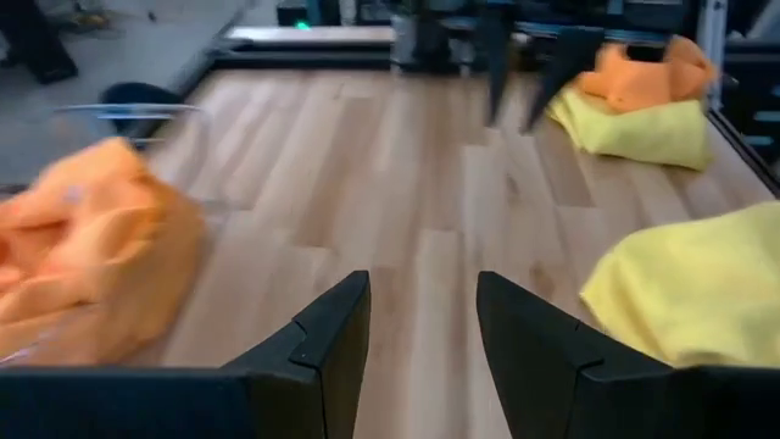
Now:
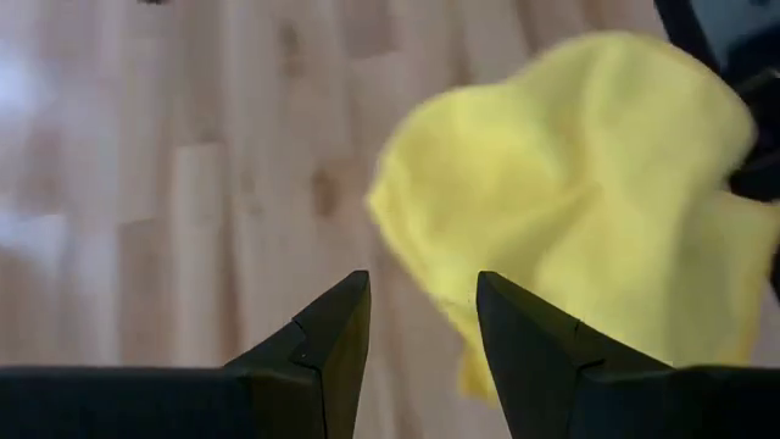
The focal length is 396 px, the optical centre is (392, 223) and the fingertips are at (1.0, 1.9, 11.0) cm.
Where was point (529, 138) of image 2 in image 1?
[745, 255]
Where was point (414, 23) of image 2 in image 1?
[604, 193]
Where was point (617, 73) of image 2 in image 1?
out of view
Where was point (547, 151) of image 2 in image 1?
[767, 264]
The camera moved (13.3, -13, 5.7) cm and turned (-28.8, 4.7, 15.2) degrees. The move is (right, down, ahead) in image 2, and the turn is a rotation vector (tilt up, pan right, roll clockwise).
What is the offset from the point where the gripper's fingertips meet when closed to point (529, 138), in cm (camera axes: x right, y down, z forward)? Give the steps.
Match in image 1: (745, 255)
Lens distortion: small
Corrected for the turn = (745, 255) rotated by (28.8, -4.7, -15.2) degrees = (706, -50)
Parallax in y = -50 - 138 = -188 px
Pixels from centre = -50 - 223 = -273 px
Depth = (focal length * move down - pixels from centre * move ahead) / parallax = (396 * (-13) - (-273) * 5.7) / (-188) = (-5148 - (-1556.1)) / (-188) = -3591.9 / (-188) = 19.1 cm
Right of the camera = (x - centre x) * depth / focal length = (529 - 392) * 19.1 / 396 = 6.6 cm
Down from the camera = (y - centre y) * depth / focal length = (138 - 223) * 19.1 / 396 = -4.1 cm
From the fingertips = (right, down, depth) - fingertips = (6.6, -4.1, 19.1) - (1.0, 1.9, 11.0) = (5.6, -6.0, 8.1) cm
Is that point where the fingertips would close? no
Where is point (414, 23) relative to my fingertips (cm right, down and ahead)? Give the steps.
Match in image 1: (604, 193)
Lens distortion: small
Corrected for the turn = (604, 193) rotated by (28.8, -4.7, -15.2) degrees = (559, -93)
Parallax in x = 559 - 414 = 145 px
Pixels from centre = 559 - 392 = 167 px
Depth = (focal length * move right - pixels from centre * move ahead) / parallax = (396 * 13.3 - 167 * 5.7) / 145 = (5266.8 - 951.9) / 145 = 4314.9 / 145 = 29.8 cm
Right of the camera = (x - centre x) * depth / focal length = (414 - 392) * 29.8 / 396 = 1.7 cm
Down from the camera = (y - centre y) * depth / focal length = (23 - 223) * 29.8 / 396 = -15.1 cm
From the fingertips = (right, down, depth) - fingertips = (1.7, -15.1, 29.8) - (1.0, 1.9, 11.0) = (0.7, -17.0, 18.8) cm
Is that point where the fingertips would close? no
